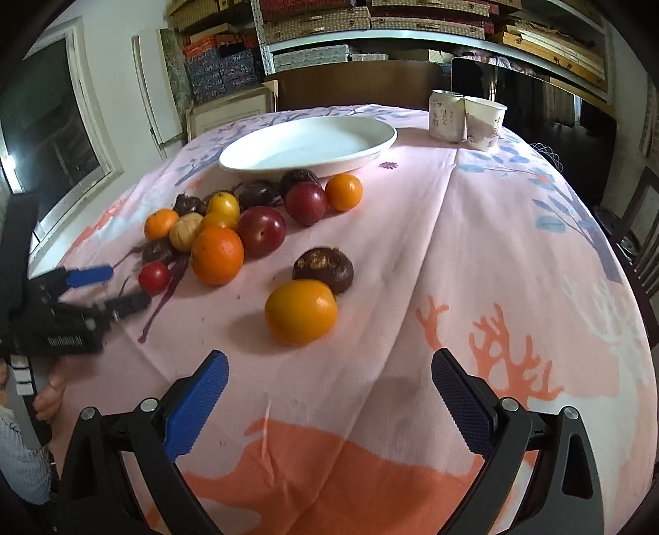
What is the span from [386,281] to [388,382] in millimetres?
72

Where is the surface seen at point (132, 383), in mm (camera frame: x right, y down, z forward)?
(-145, 75, 131)

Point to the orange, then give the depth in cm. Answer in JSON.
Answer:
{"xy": [300, 310], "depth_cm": 13.1}

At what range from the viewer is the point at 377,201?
0.242 meters

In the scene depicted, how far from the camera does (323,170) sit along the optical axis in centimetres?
24.8

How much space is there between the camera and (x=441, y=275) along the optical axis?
166 millimetres

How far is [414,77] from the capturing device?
2.735 feet

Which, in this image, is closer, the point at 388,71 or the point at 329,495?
the point at 329,495

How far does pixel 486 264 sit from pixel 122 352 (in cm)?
29.9

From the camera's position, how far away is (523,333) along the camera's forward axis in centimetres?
12.5

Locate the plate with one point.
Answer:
(247, 162)

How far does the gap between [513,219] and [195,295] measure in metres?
0.296

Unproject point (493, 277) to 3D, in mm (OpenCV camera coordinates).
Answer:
(118, -2, 157)

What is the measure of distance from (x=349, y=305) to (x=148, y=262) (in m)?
0.203

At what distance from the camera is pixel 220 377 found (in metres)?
0.100

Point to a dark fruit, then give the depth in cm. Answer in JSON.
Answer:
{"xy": [323, 263], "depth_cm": 16.6}

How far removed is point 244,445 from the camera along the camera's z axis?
105mm

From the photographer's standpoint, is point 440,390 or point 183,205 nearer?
point 440,390

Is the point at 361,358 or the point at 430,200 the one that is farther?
the point at 430,200

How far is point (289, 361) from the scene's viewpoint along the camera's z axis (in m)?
0.139
